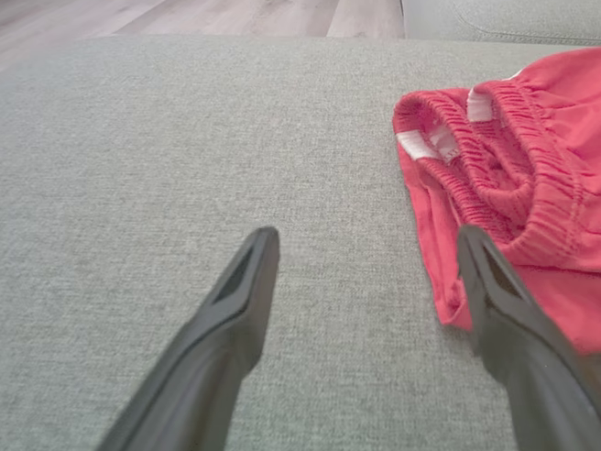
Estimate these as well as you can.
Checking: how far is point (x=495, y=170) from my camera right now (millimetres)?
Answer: approximately 173 millimetres
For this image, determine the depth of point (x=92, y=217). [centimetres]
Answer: approximately 21.2 centimetres
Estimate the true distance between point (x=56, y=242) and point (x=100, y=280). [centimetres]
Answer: approximately 3.4 centimetres
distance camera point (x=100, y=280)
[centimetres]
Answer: approximately 18.6 centimetres
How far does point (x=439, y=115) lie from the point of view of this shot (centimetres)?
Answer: approximately 18.9 centimetres
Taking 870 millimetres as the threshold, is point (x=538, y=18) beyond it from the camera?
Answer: no
